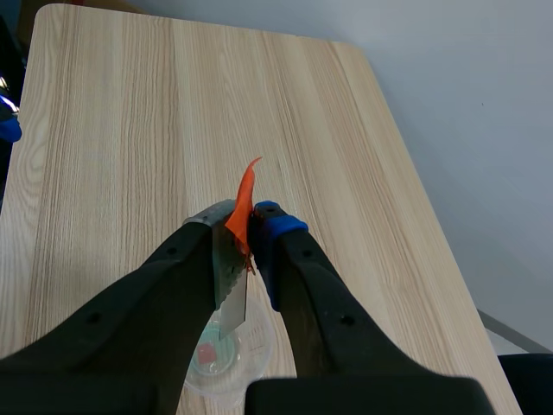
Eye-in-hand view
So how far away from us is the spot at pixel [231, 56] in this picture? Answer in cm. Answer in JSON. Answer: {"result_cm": 61}
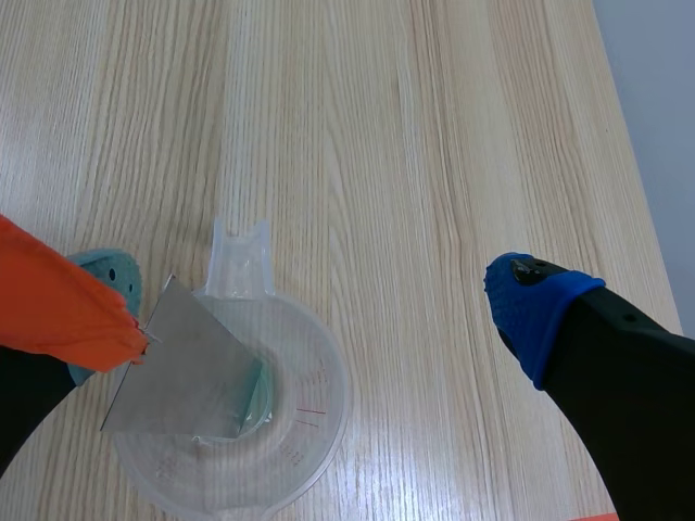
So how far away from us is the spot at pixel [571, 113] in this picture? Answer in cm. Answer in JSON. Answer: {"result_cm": 43}
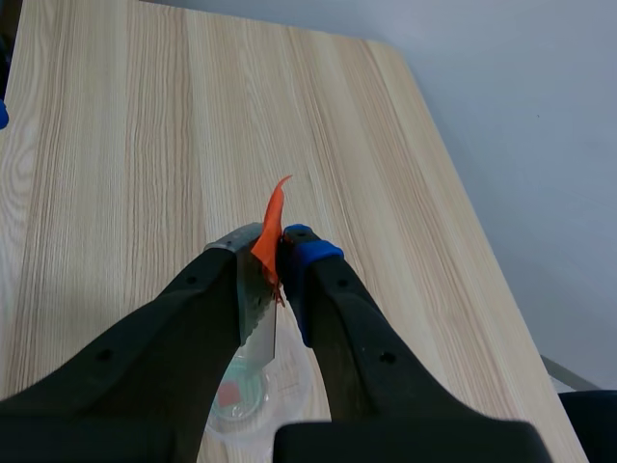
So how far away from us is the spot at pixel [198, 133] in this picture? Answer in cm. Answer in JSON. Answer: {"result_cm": 48}
